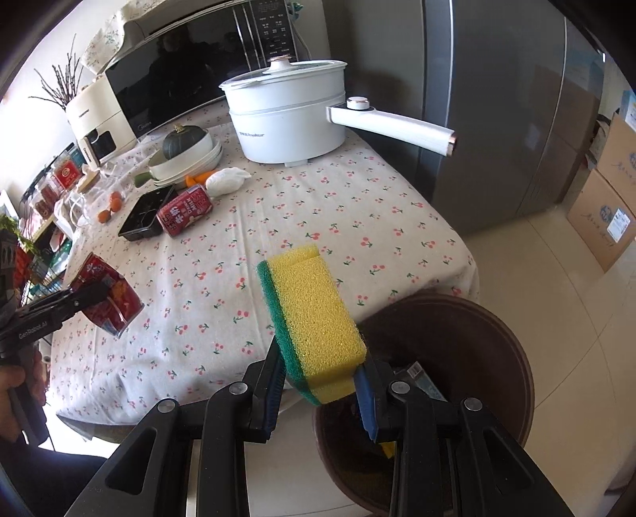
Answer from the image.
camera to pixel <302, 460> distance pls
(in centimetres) About 41.0 cm.
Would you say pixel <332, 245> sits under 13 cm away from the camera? Nope.
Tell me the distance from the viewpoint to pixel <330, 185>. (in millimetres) About 361 mm.
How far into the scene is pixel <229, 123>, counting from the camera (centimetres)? About 51.7 cm.
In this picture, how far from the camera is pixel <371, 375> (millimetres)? About 81 mm.
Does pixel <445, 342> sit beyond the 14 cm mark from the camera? Yep.
